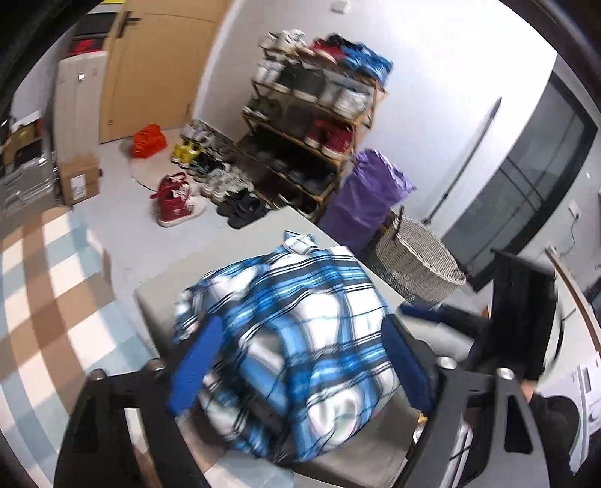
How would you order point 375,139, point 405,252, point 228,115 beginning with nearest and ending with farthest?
point 405,252 → point 375,139 → point 228,115

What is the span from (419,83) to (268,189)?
2.885 ft

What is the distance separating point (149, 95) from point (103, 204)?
964 millimetres

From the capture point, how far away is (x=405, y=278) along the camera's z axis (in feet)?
2.164

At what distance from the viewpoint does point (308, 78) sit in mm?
703

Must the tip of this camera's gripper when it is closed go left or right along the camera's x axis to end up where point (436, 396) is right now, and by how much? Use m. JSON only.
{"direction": "right", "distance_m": 0.047}

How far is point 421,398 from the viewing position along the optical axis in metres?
0.065

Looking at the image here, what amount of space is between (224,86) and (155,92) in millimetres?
528

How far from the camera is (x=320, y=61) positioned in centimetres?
65.0

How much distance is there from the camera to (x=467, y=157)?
2.356 ft

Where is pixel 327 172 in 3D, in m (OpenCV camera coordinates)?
(0.117, -0.351, 0.933)

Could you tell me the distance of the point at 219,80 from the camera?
1166mm

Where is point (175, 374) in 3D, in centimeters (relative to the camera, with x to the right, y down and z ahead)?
(-4.5, 4.2, 6.7)

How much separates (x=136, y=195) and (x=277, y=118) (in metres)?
0.731

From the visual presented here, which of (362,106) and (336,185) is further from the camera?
(336,185)

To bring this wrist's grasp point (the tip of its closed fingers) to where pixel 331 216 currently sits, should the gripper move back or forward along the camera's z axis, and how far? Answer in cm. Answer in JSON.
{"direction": "forward", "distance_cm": 78.7}

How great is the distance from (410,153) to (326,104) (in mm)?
409

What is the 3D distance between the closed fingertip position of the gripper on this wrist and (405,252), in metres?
0.590

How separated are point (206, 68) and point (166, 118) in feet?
1.602

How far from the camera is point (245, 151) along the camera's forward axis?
0.999 meters

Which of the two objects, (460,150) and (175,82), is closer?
(460,150)

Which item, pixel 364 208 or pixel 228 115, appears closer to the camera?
pixel 364 208

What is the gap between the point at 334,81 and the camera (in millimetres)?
676

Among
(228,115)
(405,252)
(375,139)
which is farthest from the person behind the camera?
(228,115)

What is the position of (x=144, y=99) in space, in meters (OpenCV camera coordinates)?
(-1.078, -1.084, 1.059)

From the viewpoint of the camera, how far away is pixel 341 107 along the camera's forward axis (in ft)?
2.347

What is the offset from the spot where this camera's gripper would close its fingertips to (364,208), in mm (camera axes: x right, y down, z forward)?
(234, -210, 685)
